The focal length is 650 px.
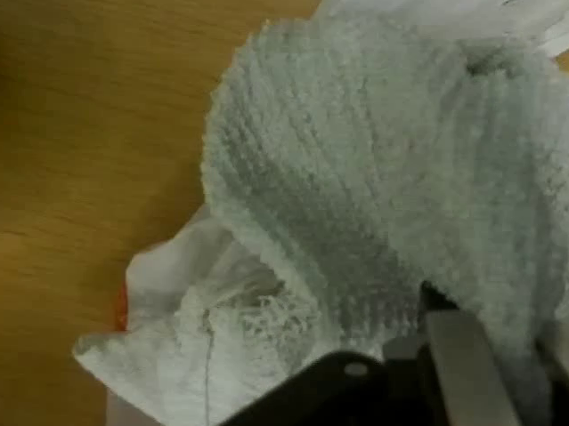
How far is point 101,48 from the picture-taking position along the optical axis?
250mm

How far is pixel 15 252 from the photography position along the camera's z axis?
0.26 m

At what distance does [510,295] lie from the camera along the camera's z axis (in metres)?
0.13

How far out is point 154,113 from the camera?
0.830 ft

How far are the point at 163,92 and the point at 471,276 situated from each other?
0.16 m

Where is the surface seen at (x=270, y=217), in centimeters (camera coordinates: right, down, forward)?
(-0.3, 0.1, 15.5)

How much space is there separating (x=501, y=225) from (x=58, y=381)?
202 mm

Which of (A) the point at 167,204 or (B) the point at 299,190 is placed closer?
(B) the point at 299,190

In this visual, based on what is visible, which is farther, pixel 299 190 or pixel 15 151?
pixel 15 151

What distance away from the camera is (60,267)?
262mm

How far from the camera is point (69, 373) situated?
0.877ft

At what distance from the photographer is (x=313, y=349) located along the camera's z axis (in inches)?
6.13

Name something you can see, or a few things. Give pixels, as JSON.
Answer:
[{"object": "towel", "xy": [381, 170]}]

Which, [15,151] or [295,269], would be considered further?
[15,151]

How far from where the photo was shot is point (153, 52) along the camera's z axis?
0.820ft

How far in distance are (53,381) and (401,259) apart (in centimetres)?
18.0

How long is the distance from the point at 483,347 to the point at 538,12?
16.2 cm

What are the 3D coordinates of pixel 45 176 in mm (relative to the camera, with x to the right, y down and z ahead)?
(-89, -14, 257)
